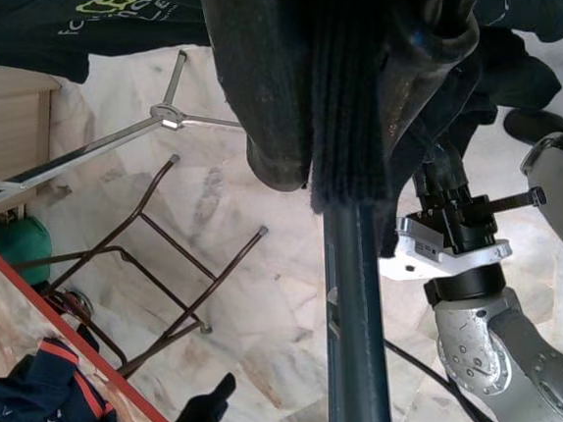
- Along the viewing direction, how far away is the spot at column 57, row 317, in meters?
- 0.779 meters
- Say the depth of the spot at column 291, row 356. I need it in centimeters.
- 147.2 centimeters
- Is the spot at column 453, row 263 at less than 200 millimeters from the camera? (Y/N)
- N
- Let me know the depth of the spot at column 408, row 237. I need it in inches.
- 11.2 inches
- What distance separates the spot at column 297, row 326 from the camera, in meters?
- 1.399 meters
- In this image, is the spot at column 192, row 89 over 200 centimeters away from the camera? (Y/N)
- N
